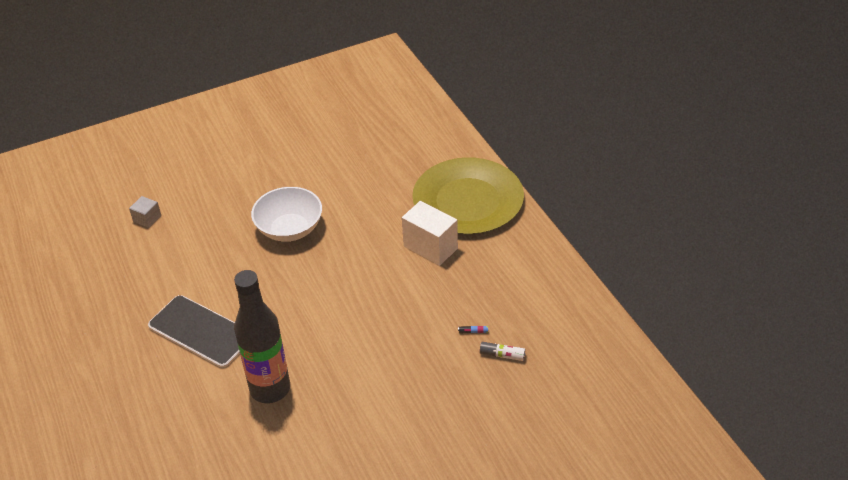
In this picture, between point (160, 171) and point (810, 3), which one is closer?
point (160, 171)

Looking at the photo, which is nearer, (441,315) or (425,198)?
(441,315)

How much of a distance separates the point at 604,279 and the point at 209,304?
1.176 m

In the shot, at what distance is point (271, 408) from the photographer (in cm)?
155.4

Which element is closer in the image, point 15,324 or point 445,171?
point 15,324

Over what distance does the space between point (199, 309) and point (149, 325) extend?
0.256 ft

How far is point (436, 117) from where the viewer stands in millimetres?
2001

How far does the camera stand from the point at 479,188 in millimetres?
1857

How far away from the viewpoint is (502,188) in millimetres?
1849

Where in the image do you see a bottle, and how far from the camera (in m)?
(259, 342), 1.465 m

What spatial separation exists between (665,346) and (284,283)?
3.486ft

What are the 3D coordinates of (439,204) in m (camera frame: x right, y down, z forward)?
(0.026, -0.060, 1.832)

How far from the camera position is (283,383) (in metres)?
1.549

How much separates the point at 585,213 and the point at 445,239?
43.60 inches

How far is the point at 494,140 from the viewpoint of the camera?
296.5 cm

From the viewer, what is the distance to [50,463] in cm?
150.1

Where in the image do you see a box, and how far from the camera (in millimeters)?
[430, 233], 1700 millimeters

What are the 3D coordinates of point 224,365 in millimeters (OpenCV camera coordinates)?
(-293, 184, 1604)

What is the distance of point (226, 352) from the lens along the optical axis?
1618 millimetres
